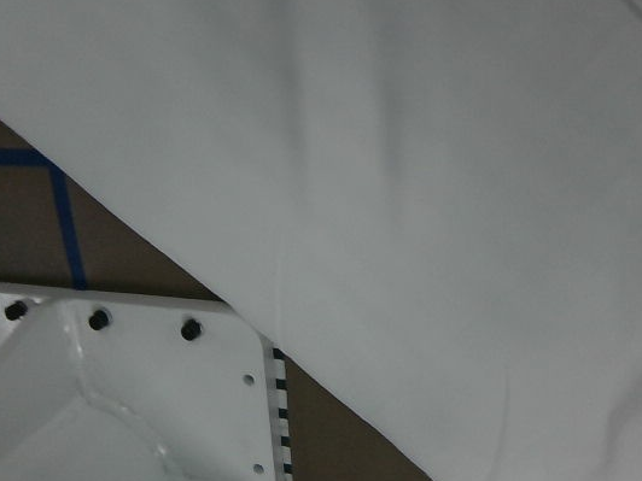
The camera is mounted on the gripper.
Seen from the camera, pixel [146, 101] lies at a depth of 29 centimeters.
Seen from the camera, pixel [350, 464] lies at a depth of 39 centimeters.
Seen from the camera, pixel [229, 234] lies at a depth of 31 centimeters.
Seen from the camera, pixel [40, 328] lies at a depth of 38 centimeters.
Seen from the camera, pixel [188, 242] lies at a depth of 32 centimeters.
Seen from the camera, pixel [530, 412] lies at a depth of 30 centimeters.
